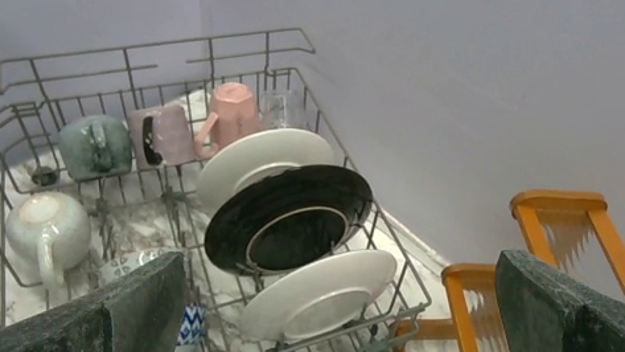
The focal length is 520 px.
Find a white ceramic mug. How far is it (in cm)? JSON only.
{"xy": [48, 228], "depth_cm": 64.7}
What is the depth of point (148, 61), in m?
0.989
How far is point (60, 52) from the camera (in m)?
0.847
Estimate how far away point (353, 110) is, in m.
0.854
